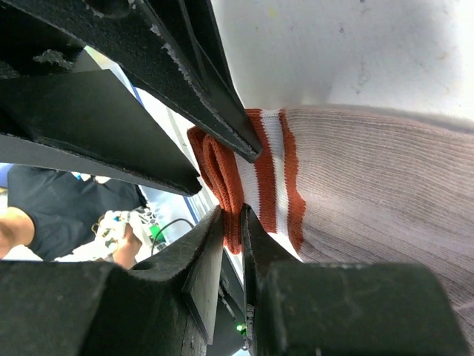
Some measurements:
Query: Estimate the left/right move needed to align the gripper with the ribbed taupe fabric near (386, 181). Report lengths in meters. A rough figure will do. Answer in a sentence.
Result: Centering the tool tip on the ribbed taupe fabric near (386, 181) calls for a sideways translation of 0.05 meters to the right.
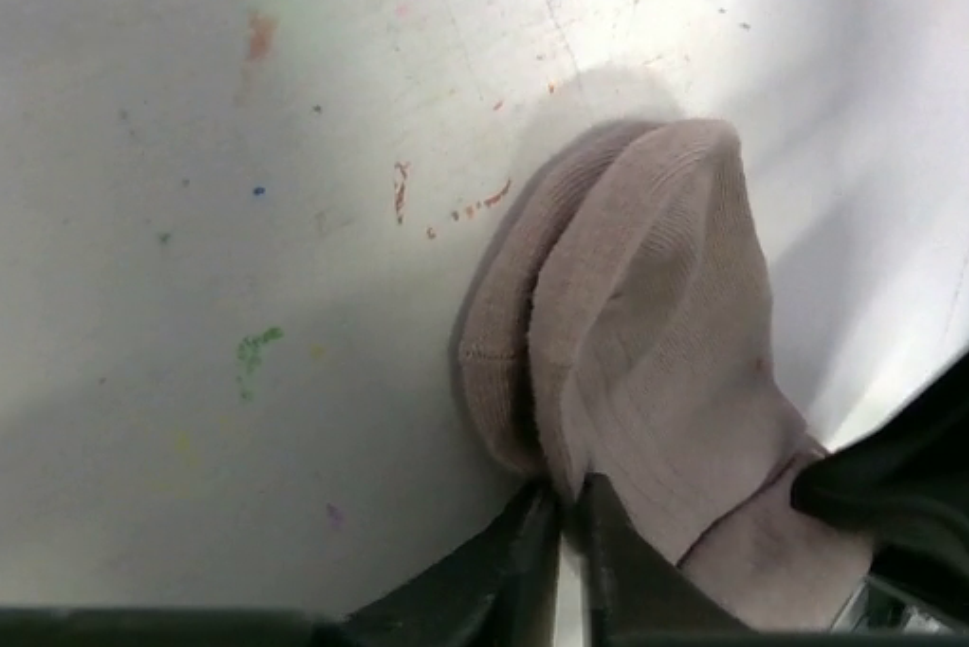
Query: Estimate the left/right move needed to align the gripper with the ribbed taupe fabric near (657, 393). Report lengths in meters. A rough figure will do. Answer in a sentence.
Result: Centering the tool tip on the ribbed taupe fabric near (657, 393) calls for a sideways translation of 0.02 meters to the right.
